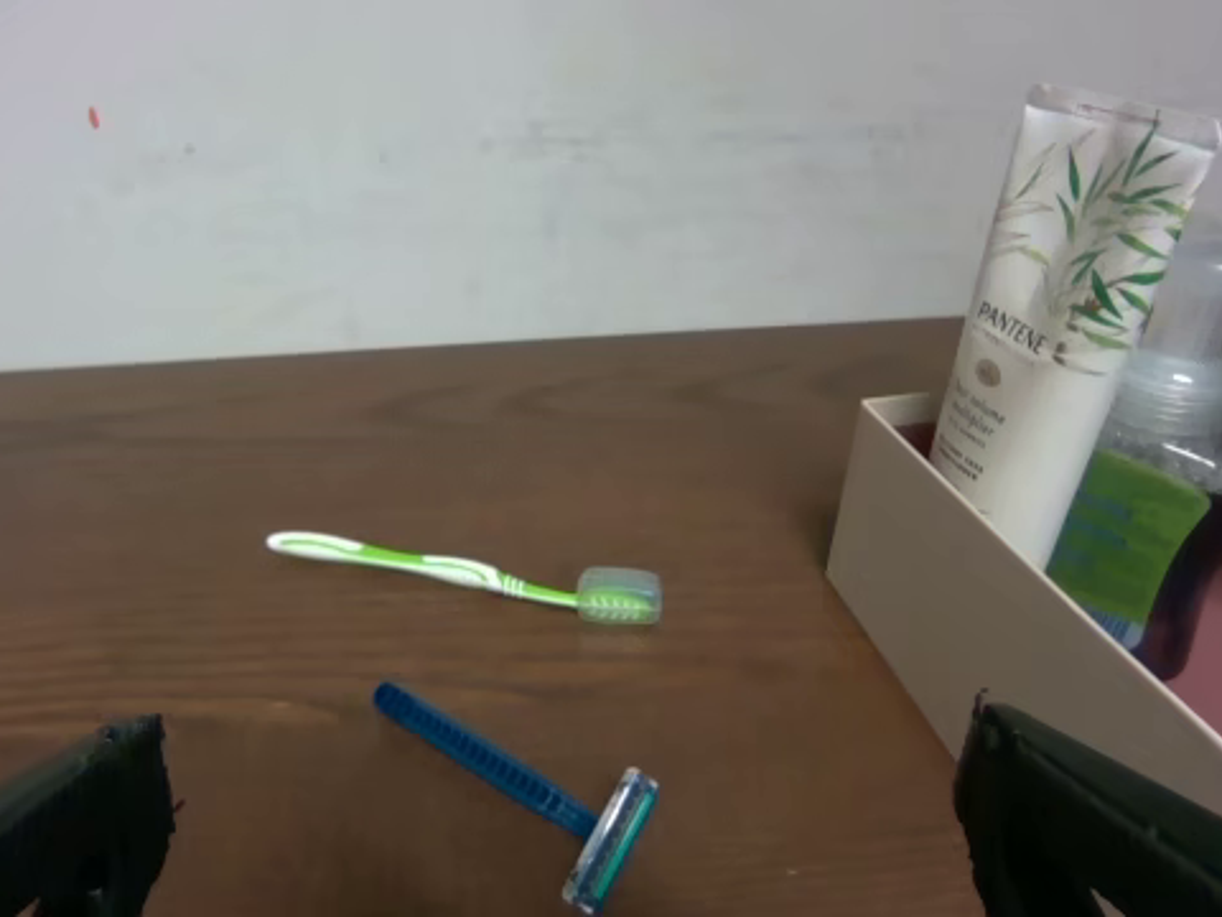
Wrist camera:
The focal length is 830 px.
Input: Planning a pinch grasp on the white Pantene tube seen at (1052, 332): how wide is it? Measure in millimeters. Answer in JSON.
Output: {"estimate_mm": 51}
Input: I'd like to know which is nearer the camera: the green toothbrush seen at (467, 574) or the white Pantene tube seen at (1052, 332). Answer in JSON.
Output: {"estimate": "white Pantene tube"}
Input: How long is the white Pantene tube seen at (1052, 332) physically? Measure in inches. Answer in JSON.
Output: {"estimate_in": 5.0}
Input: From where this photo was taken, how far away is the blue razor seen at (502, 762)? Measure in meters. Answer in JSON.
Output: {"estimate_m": 0.287}
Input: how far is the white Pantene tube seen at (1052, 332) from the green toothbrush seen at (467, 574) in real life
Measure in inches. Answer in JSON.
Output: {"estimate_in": 9.6}
